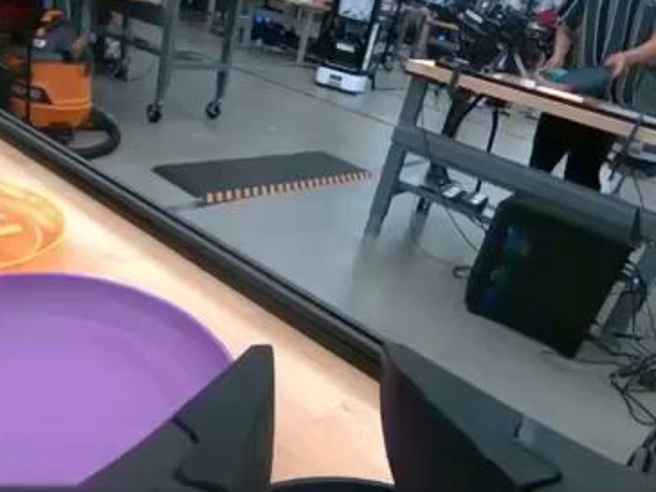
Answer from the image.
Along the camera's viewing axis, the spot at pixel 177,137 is 3798 mm out.
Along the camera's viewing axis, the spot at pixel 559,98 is 2379 mm out.
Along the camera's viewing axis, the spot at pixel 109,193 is 501 mm out.
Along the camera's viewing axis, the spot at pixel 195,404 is 77 mm out.
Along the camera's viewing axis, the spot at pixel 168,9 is 3873 mm out.
